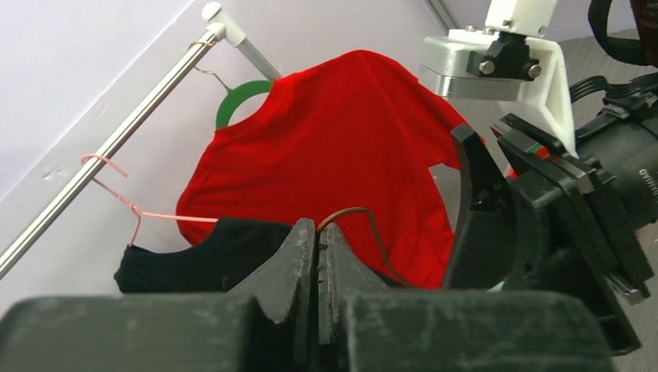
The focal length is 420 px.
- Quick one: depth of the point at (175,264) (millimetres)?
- 568 mm
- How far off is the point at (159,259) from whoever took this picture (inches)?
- 22.6 in
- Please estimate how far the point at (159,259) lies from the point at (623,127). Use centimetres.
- 54.9 cm
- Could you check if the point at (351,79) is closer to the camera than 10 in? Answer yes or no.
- no
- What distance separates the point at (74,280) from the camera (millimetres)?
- 674 mm
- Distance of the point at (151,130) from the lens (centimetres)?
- 69.8 cm
